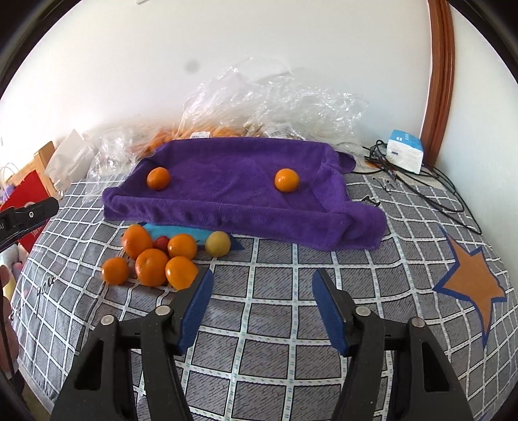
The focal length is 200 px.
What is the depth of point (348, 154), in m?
0.329
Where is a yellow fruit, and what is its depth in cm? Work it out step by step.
Location: (219, 243)
Edge pixels: (204, 244), (230, 244)
Apparent size = 230 - 204 = 26 px
True size: about 2.8 cm
Depth = focal length * true size / apparent size = 200 * 2.8 / 26 = 21.5 cm
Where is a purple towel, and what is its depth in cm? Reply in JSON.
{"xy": [233, 185], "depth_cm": 29.6}
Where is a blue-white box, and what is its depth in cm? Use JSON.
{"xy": [405, 151], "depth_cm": 33.1}
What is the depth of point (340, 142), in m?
0.401
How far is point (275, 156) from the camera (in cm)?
35.8
